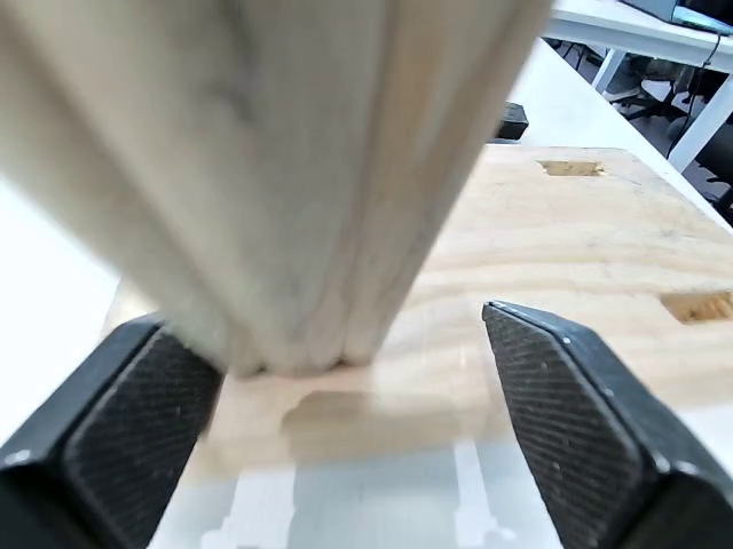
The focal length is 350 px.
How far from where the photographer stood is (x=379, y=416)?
0.089m

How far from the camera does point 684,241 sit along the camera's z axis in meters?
0.139

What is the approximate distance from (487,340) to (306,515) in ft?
0.233

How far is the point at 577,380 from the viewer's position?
0.058 meters

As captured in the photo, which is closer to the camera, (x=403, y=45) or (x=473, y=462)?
(x=403, y=45)

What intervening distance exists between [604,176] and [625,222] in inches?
1.42

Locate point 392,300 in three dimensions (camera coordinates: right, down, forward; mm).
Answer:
(6, 2, 77)

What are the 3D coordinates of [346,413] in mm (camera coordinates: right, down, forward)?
(-5, 31, 89)

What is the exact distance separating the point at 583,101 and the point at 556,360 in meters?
0.366

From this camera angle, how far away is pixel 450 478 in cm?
10.5

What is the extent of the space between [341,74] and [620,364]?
0.214ft

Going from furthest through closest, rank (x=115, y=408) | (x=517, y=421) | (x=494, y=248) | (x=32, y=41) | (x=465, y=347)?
1. (x=494, y=248)
2. (x=465, y=347)
3. (x=517, y=421)
4. (x=115, y=408)
5. (x=32, y=41)

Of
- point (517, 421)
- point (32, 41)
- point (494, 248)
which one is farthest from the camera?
point (494, 248)

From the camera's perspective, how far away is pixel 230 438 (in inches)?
3.27

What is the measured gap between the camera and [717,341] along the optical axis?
114 millimetres

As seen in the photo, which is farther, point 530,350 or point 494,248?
point 494,248

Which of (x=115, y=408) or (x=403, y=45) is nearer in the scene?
(x=403, y=45)

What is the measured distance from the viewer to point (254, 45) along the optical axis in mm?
29

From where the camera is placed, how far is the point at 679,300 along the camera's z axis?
0.118 metres

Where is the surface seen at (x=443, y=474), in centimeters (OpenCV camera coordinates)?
(2.3, 5.5, 10.5)

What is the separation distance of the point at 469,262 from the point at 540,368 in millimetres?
56

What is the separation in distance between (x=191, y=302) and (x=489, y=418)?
0.080m

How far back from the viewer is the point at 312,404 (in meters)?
0.089
